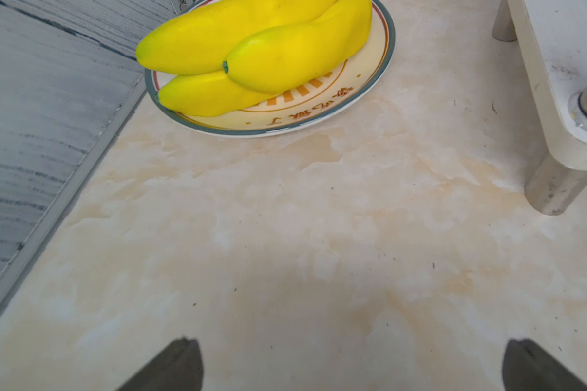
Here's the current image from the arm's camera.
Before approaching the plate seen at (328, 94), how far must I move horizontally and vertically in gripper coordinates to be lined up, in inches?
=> Shift 0.4 inches to the left and 0.9 inches up.
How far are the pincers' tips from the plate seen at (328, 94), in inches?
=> It measures 6.9 inches.
